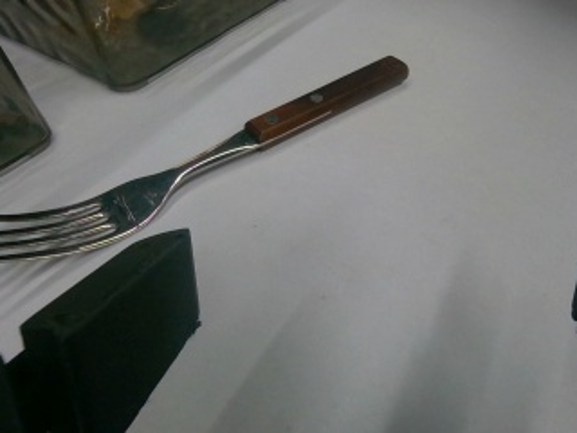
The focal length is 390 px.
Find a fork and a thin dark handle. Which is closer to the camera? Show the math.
Fork: pixel (73, 230), depth ≈ 14.1 cm
Thin dark handle: pixel (365, 83), depth ≈ 20.2 cm
Comparison: 14.1 < 20.2
Closer to the camera: fork
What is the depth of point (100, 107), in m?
0.183
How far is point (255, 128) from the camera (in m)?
0.172
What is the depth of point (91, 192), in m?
0.153
